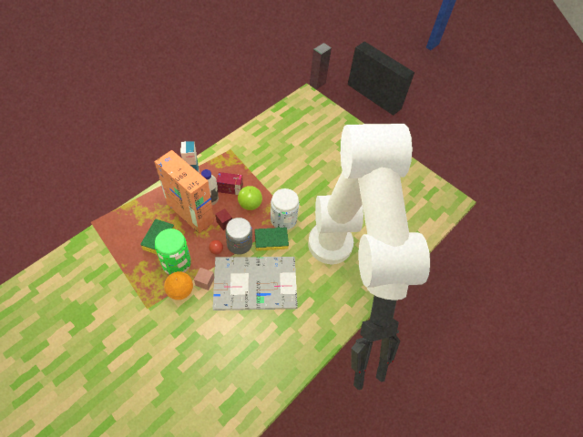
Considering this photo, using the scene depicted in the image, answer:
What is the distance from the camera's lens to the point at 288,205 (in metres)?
1.343

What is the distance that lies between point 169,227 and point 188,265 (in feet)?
0.460

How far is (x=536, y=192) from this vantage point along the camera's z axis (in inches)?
92.98

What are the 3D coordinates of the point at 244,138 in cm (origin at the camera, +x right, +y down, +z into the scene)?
(-16.9, -28.7, 163.0)

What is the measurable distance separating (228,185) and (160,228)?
0.252m

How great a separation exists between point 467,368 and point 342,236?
961 millimetres

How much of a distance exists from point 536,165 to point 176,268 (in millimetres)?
2087

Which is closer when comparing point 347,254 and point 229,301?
point 229,301

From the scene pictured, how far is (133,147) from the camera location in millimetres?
2352

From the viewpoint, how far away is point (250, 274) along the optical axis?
132.8 centimetres

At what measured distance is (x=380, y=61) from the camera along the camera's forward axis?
2.439 metres

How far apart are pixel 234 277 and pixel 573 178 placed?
2.048 metres

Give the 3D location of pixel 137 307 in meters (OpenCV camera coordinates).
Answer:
(-0.431, 0.248, 1.265)

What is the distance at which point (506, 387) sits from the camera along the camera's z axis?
5.928ft

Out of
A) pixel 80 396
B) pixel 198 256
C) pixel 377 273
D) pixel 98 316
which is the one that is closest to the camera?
pixel 377 273

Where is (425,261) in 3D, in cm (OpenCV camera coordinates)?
(25.8, 8.3, 86.9)

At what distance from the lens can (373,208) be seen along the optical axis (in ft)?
2.870

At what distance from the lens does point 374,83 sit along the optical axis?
255.2cm

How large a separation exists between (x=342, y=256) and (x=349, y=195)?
0.367m

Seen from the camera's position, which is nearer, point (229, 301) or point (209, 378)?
point (209, 378)

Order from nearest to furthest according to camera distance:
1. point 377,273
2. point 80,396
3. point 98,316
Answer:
point 377,273, point 80,396, point 98,316

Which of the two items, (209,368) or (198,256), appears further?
(198,256)

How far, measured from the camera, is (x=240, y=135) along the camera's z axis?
163.9 cm
